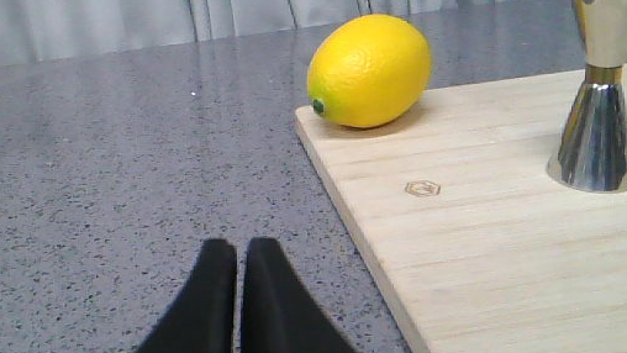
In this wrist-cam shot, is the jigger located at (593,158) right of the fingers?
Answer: yes
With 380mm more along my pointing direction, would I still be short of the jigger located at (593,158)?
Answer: no
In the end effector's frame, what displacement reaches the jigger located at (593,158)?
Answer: 167mm right, then 51mm down, then 162mm forward
